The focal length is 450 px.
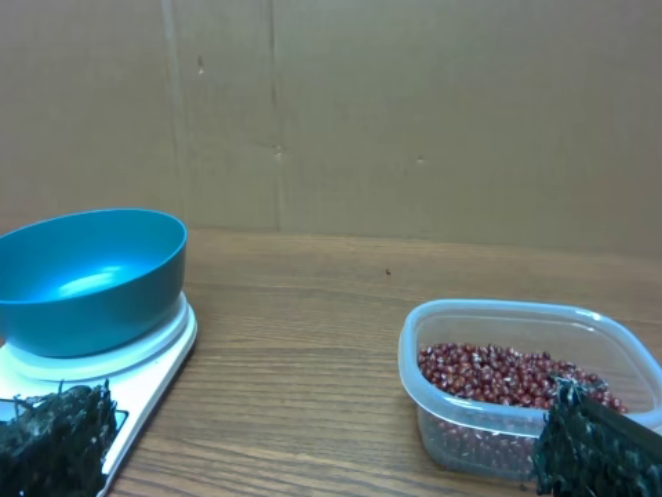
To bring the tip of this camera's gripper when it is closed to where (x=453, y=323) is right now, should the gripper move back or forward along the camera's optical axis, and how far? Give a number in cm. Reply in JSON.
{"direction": "forward", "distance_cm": 24.4}

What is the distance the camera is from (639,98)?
0.51 meters

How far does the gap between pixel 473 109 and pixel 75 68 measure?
53.0 cm

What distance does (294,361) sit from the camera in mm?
391

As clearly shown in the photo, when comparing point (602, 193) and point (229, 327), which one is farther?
point (602, 193)

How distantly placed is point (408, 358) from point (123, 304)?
0.666 feet

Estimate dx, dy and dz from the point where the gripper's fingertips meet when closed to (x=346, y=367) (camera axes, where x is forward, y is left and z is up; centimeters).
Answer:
(28.9, -1.3, -6.8)

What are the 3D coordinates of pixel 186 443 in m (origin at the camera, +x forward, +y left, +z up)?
(0.312, 0.101, -0.136)

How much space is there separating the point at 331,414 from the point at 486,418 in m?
0.13

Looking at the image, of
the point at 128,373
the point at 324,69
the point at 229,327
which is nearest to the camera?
the point at 128,373

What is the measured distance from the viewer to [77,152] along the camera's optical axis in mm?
650

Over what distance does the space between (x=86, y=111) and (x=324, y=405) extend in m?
0.54

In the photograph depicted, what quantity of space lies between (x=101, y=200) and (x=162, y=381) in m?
0.44

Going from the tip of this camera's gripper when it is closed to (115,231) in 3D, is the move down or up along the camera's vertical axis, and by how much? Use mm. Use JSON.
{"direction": "up", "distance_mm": 51}

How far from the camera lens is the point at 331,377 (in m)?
0.37

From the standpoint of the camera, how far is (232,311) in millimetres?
462

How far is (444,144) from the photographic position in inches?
22.35

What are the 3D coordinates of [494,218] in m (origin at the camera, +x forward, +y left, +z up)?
(0.595, -0.218, 0.039)

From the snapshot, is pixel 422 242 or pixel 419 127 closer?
pixel 419 127

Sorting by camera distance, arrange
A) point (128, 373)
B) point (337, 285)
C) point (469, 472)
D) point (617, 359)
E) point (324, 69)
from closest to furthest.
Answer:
point (469, 472), point (617, 359), point (128, 373), point (337, 285), point (324, 69)

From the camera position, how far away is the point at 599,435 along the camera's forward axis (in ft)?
0.26

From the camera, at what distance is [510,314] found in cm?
33.6

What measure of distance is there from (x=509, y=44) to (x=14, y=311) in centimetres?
54.4

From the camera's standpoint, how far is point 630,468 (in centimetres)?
7.0

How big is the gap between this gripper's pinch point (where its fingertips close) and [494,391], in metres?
0.23

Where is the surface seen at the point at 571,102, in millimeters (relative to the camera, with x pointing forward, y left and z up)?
(525, -285, 172)
